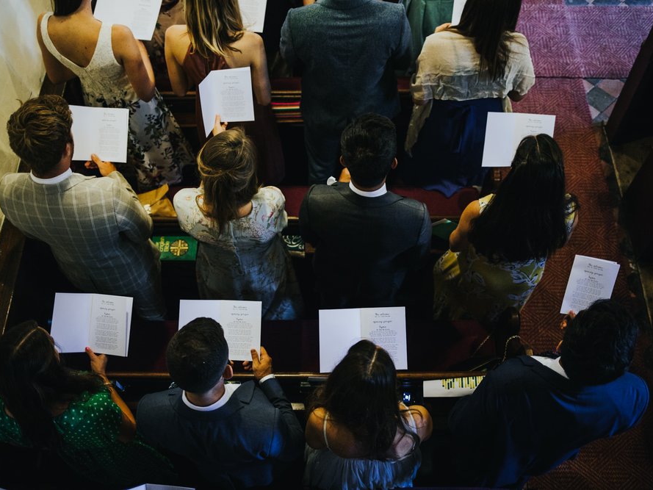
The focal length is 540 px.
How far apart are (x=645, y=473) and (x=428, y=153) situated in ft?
6.61

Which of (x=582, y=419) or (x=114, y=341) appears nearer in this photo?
(x=582, y=419)

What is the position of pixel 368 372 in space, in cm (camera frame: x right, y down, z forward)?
(12, 38, 159)

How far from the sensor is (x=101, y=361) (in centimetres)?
222

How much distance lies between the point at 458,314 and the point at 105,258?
68.3 inches

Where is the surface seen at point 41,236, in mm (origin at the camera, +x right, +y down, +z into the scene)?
(-1191, -34, 2237)

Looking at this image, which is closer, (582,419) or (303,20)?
(582,419)

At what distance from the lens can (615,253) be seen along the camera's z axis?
3512mm

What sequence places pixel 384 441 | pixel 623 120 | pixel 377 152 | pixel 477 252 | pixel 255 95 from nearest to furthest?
pixel 384 441 < pixel 377 152 < pixel 477 252 < pixel 255 95 < pixel 623 120

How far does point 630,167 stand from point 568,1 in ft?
5.73

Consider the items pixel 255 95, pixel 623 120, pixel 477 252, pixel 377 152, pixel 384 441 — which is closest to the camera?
pixel 384 441

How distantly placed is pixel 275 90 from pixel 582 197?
2201mm

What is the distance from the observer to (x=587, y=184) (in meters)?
3.79

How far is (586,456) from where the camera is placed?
9.43 ft

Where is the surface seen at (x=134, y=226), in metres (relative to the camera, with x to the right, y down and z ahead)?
(-0.80, -0.08, 2.25)

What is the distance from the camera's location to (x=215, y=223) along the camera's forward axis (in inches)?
82.8

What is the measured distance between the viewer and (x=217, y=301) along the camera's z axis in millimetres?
2264

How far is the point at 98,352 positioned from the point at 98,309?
0.61 feet

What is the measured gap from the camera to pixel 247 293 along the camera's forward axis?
259 centimetres

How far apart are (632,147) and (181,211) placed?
11.0 feet

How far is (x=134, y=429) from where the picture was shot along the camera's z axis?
205 cm

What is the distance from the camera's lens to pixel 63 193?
2.05 m

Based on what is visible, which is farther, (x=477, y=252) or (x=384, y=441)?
(x=477, y=252)
